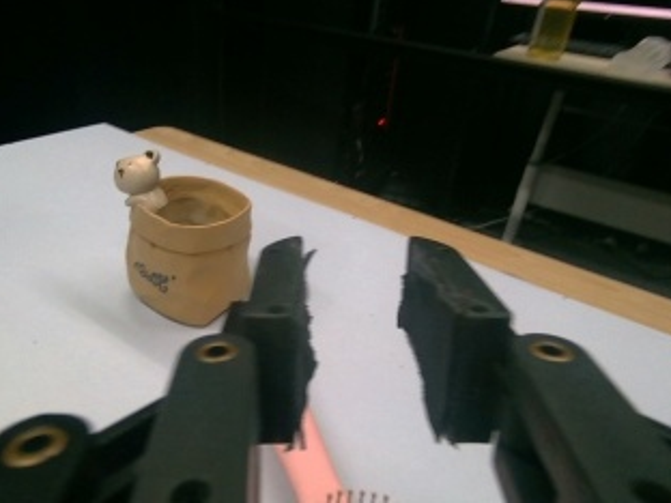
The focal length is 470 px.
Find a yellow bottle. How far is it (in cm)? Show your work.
Position in the image: (555, 20)
Endpoints: (536, 15), (573, 27)
Span in the image = sqrt((573 - 536)^2 + (27 - 15)^2) = 39 px
Real span: about 8.7 cm
Depth = focal length * real span / span in the image = 470 * 8.7 / 39 = 104.8 cm
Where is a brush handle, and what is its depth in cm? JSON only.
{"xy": [308, 461], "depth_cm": 21.1}
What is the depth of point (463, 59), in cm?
103.3
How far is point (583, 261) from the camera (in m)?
1.749
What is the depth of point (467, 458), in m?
0.239
